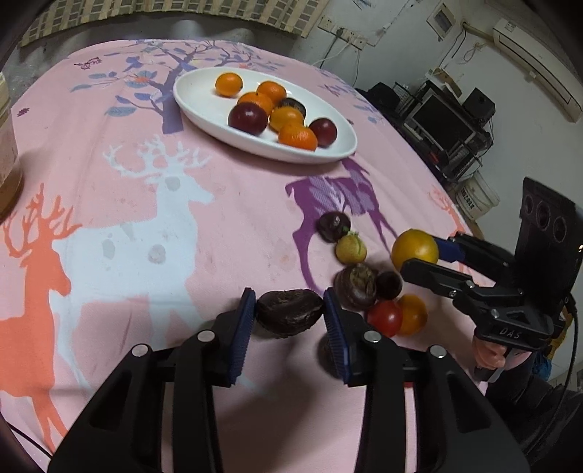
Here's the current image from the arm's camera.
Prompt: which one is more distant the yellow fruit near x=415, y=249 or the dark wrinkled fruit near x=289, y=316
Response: yellow fruit

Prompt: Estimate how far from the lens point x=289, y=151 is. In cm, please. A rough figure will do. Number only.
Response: 19

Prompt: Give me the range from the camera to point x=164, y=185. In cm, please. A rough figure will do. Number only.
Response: 16

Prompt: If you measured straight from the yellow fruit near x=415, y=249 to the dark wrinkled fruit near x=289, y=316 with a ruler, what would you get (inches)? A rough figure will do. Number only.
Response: 4

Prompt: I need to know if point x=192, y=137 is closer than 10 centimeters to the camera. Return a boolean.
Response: False

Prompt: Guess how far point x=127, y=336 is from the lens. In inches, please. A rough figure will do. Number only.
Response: 4

